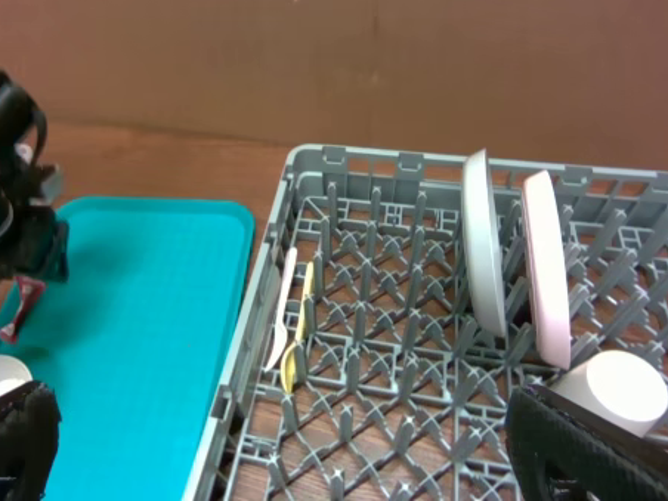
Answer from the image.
Is the white plate near (x=481, y=220) inside 14 cm of the manipulator's finger tips?
A: No
B: Yes
A: No
